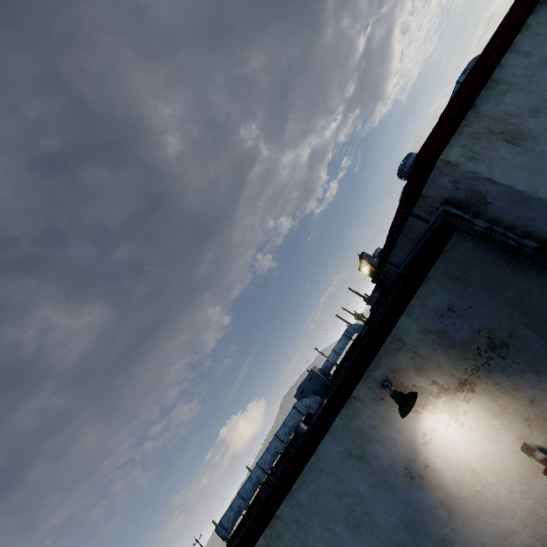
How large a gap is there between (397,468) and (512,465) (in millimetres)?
1607

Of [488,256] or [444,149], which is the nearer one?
[444,149]

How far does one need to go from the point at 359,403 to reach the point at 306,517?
2127mm

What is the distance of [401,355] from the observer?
4.73 metres

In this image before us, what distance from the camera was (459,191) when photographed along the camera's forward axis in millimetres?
3930

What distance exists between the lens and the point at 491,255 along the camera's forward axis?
4.62 meters

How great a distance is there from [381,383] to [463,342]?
1.50 metres

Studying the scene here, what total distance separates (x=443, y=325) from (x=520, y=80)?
3545mm

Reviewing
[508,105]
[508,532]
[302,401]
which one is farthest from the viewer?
[302,401]

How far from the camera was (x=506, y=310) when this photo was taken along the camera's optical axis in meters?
4.43

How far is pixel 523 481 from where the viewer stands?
13.1 ft

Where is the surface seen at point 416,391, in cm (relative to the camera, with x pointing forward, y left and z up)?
(457, -239, -197)

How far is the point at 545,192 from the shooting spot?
3.20m

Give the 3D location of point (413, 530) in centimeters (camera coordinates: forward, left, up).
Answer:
(425, -217, -399)

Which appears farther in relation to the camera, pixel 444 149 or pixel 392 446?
pixel 392 446

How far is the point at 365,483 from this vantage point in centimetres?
454

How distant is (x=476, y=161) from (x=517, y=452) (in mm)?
4261

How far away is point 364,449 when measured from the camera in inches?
182

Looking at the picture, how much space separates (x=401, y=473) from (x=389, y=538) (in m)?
0.98

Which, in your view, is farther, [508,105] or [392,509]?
[392,509]

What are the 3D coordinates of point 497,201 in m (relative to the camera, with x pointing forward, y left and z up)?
(3.67, -3.01, 0.97)

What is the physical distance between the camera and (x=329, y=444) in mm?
4797

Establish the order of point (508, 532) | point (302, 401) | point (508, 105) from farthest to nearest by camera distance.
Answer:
point (302, 401) → point (508, 532) → point (508, 105)
